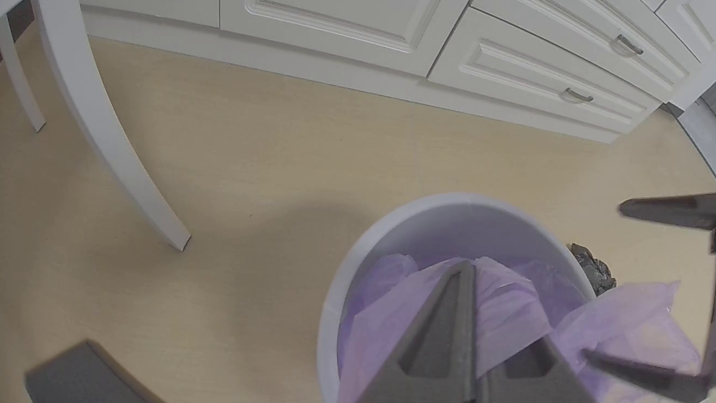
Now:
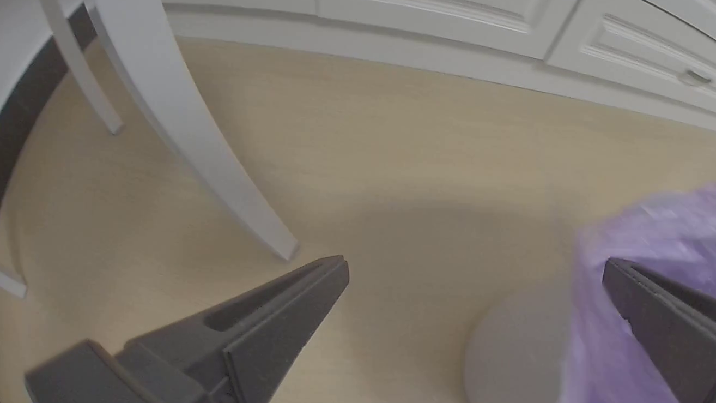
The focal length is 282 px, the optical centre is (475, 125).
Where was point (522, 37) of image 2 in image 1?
[404, 56]
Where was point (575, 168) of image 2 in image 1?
[450, 175]
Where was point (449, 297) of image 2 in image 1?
[320, 286]
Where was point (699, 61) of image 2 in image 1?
[578, 81]
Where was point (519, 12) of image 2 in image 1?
[400, 33]
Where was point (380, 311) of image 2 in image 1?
[259, 297]
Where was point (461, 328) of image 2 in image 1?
hidden
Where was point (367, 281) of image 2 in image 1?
[249, 271]
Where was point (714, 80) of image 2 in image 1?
[596, 98]
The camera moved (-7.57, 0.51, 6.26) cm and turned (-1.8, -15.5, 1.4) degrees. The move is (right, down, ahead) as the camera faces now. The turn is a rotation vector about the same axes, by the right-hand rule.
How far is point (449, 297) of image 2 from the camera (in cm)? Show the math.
Same point in image 1: (320, 286)
Lens distortion: too large to triangulate
Estimated depth ≈ 29.6 cm
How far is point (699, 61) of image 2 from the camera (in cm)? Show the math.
Same point in image 1: (578, 81)
Lens distortion: too large to triangulate
Estimated depth ≈ 53.3 cm
